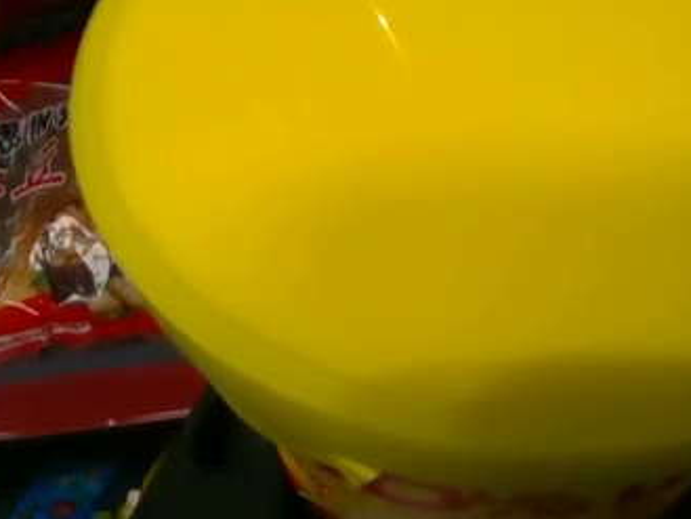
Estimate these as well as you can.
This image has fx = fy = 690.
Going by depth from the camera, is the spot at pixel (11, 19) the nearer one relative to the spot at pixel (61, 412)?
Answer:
nope
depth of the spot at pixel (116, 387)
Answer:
about 0.472 meters
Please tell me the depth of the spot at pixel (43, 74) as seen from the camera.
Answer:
about 0.569 meters
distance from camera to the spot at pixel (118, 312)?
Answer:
about 0.482 meters
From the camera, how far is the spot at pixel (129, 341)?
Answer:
about 0.484 meters
